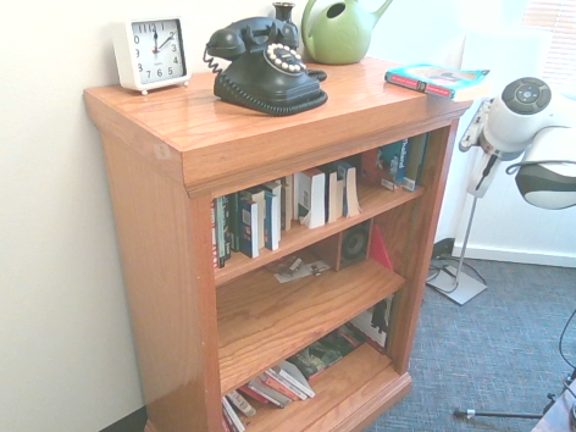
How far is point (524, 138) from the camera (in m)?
0.79
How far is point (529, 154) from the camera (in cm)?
78.3
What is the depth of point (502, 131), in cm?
78.9
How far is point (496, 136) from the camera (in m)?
0.81
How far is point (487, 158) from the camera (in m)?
0.91
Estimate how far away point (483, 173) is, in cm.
88.2
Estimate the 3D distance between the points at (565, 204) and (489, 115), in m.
0.18
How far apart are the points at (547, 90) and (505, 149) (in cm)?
13.5
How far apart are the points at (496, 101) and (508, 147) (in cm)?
10.2
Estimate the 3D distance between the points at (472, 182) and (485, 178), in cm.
2.5
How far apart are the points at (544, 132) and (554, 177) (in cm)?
8.6
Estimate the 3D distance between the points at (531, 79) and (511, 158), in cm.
17.3
